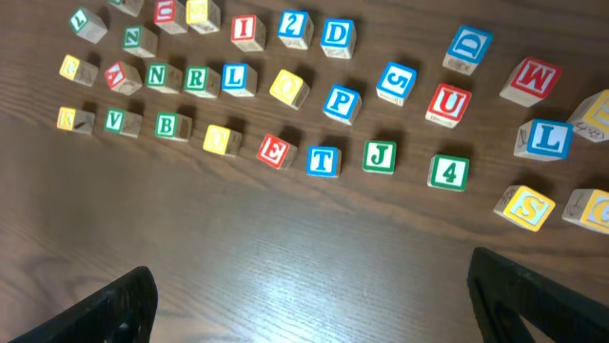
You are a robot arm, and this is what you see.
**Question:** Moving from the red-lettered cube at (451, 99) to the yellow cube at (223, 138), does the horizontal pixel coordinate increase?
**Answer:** no

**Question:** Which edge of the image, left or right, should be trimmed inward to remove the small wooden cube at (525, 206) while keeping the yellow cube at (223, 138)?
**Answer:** right

